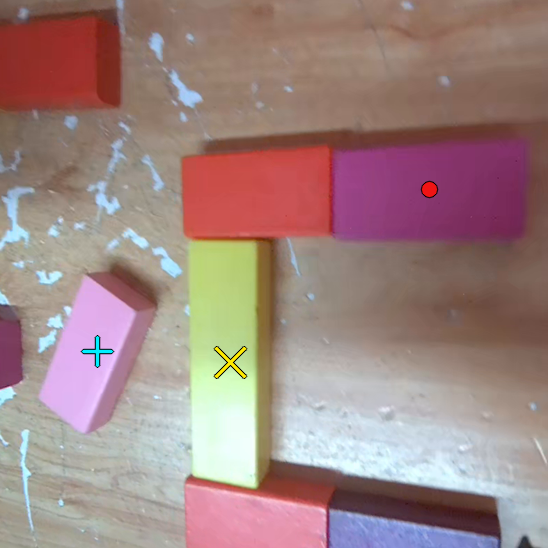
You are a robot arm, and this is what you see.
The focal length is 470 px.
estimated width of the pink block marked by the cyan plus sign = 3.4 centimetres
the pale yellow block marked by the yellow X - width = 3.2 centimetres
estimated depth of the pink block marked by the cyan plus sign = 20.0 centimetres
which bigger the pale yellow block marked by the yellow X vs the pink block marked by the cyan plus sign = the pale yellow block
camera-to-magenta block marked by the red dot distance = 15.0 centimetres
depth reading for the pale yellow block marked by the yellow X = 18.0 centimetres
